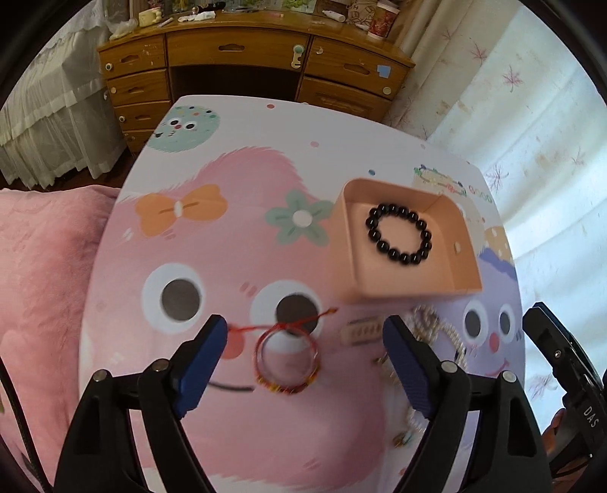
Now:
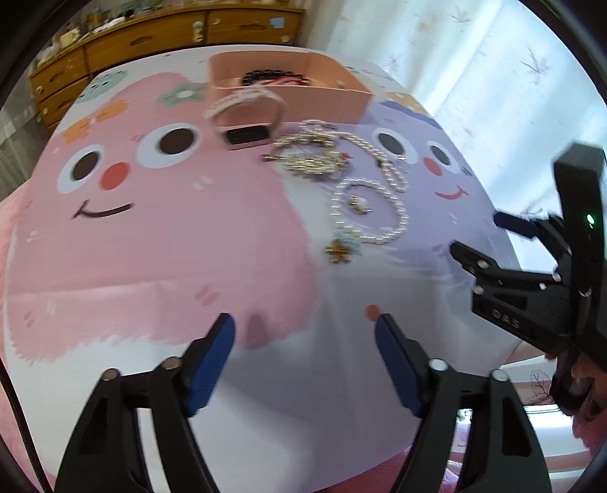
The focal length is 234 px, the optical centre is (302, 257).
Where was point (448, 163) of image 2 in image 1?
[508, 331]
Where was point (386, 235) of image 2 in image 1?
hidden
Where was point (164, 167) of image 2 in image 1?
[285, 353]
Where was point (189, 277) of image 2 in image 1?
[302, 455]
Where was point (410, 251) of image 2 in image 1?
hidden
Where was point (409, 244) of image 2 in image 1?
hidden
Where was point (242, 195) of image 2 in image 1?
[352, 398]
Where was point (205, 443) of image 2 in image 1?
out of view
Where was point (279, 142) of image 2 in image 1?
hidden
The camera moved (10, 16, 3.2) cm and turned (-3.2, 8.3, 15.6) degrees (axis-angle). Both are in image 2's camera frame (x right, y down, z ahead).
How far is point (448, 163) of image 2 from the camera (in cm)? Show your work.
In image 1: (508, 331)
Lens distortion: too large to triangulate
Depth by eye: about 28.4 cm
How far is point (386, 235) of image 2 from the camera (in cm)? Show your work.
In image 1: hidden, so can't triangulate
Depth by eye: about 19.0 cm
